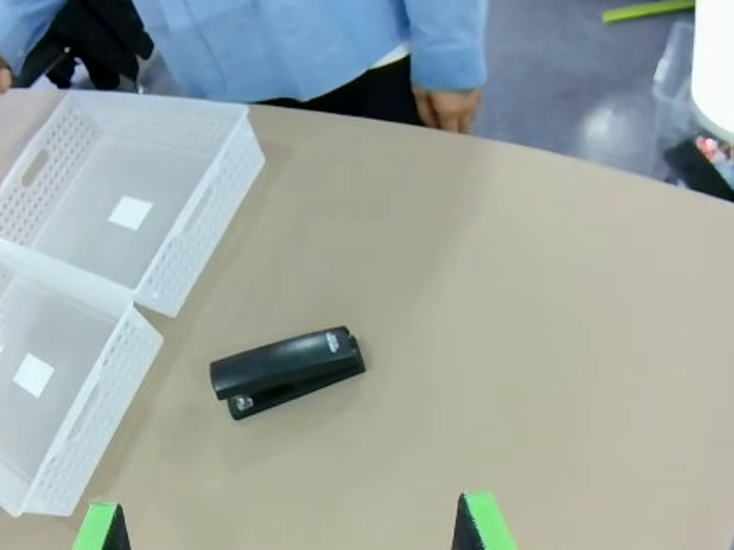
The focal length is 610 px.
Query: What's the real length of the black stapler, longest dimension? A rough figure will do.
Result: 12 centimetres
